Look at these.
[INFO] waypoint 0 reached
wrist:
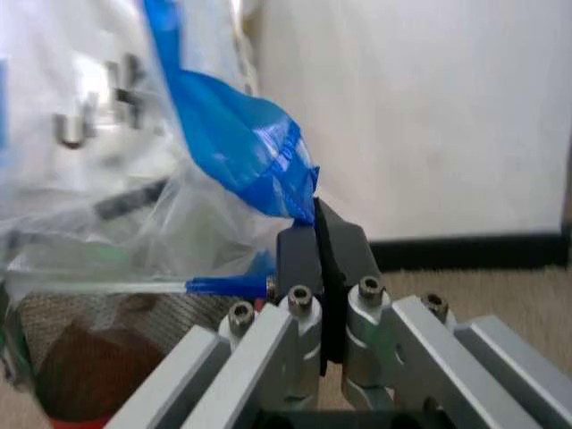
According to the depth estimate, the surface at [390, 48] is 43.3 cm from the camera.
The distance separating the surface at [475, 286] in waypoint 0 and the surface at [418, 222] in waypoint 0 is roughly 11.5 cm.
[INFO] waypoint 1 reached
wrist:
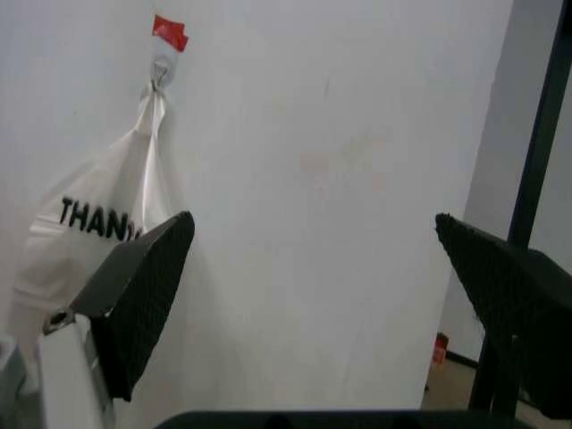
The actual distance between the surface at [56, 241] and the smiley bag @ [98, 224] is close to 6.7 cm.
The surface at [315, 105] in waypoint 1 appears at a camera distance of 45.2 cm.
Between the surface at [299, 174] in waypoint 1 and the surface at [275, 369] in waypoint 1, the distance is 23.2 cm.
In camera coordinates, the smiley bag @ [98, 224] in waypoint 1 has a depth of 44.2 cm.
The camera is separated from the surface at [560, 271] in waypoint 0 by 45.1 cm.
